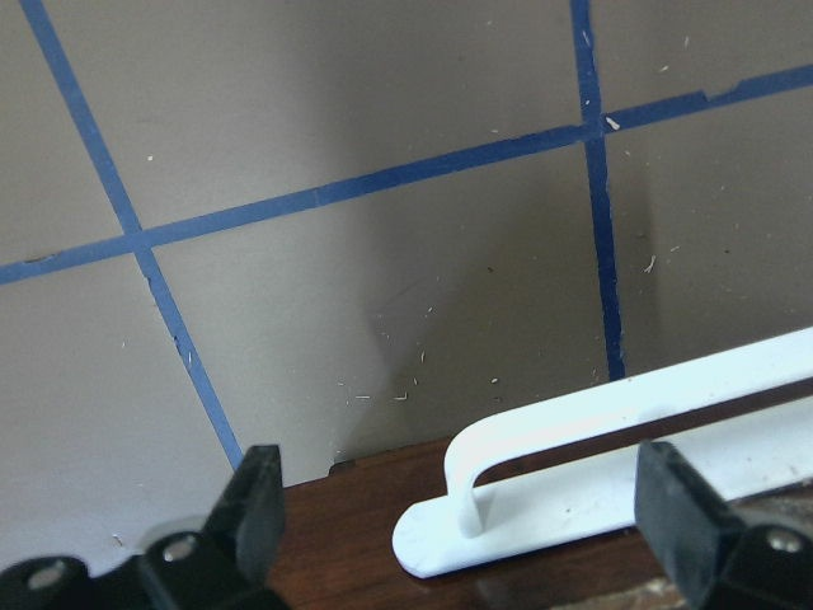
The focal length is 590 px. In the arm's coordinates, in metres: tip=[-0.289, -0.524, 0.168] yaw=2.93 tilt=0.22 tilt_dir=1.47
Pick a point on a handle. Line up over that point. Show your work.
Handle: pixel (741, 371)
Where the gripper would land: (436, 244)
Gap right in the image: about 0.086 m
Gap up in the image: about 0.007 m (measured in the arm's xy plane; from this camera angle, the point appears below the landing spot)
Image right, in the arm's axes = (cos(yaw), sin(yaw)) = (cos(2.93), sin(2.93)) = (-0.978, 0.210)
Image up, in the arm's axes = (-sin(yaw), cos(yaw)) = (-0.210, -0.978)
Move = gap right * image right + gap up * image up = 0.086 * (-0.978, 0.210) + 0.007 * (-0.210, -0.978) = (-0.086, 0.011) m
Goal = tip + move = (-0.289, -0.524) + (-0.086, 0.011) = (-0.375, -0.513) m
Distance to move = sqrt((-0.086)^2 + 0.011^2) = 0.087 m
Lined up before the move (within 0.02 m)? 0.087 >= 0.02, so no
